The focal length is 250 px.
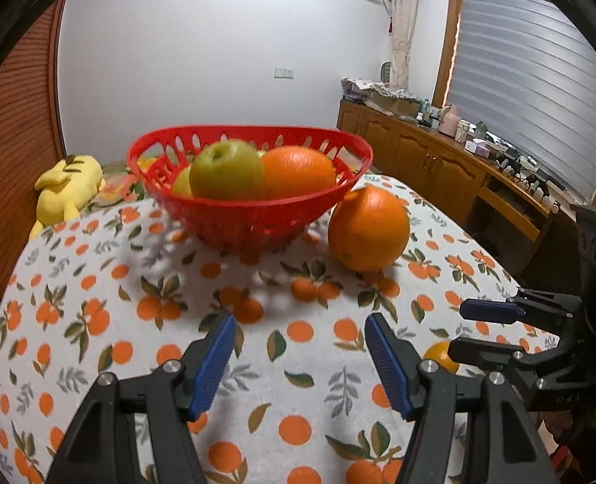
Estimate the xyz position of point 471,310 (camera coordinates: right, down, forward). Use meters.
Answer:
(0.145, 0.055, 0.163)

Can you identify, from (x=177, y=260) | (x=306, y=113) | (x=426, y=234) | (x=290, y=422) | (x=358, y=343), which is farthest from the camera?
(x=306, y=113)

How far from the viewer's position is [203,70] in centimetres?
149.6

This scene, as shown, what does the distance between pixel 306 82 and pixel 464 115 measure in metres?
1.38

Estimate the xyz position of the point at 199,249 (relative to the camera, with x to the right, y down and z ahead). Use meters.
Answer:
(-0.103, 0.007, 0.246)

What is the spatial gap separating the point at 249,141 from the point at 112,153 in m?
2.03

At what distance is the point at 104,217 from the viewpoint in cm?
26.8

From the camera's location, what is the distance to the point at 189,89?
5.088ft

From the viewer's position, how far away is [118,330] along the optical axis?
15.6 cm

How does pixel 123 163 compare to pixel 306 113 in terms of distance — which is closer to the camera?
pixel 123 163

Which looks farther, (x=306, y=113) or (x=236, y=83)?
(x=306, y=113)

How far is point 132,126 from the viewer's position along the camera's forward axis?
1.51 meters

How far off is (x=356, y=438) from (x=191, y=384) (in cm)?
12.4

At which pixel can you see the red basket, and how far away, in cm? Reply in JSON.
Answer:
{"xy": [247, 221], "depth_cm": 16.9}

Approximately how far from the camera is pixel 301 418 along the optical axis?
5.17 inches

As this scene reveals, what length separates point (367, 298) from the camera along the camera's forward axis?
0.22 metres

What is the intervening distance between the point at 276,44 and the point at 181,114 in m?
0.98

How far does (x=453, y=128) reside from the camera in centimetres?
137.0
